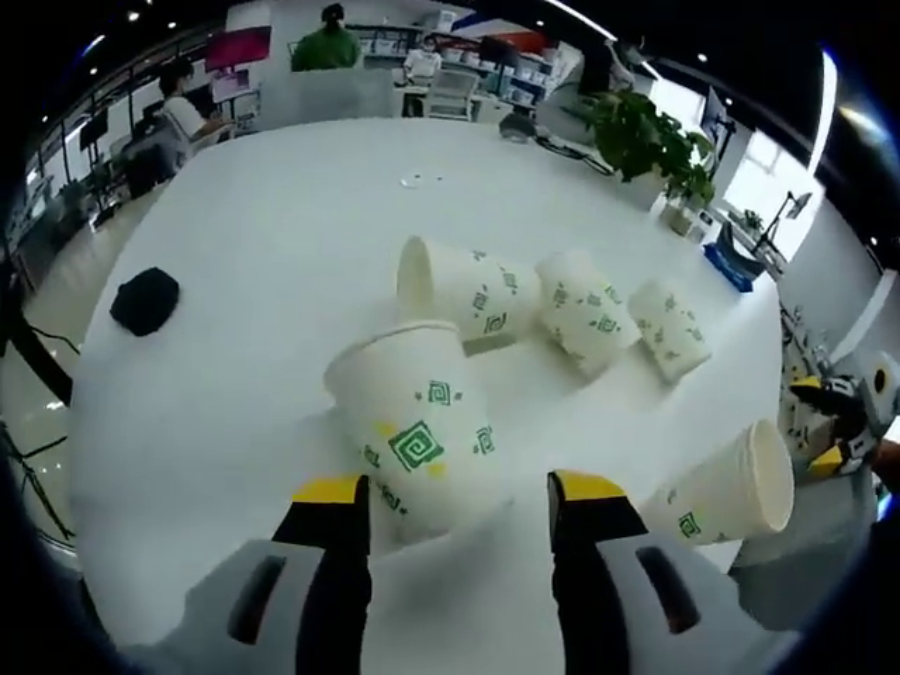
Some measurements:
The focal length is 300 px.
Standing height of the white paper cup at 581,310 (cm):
6.5
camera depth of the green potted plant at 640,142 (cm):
46.9
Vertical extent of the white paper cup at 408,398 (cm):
7.1
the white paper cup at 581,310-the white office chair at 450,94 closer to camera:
white paper cup
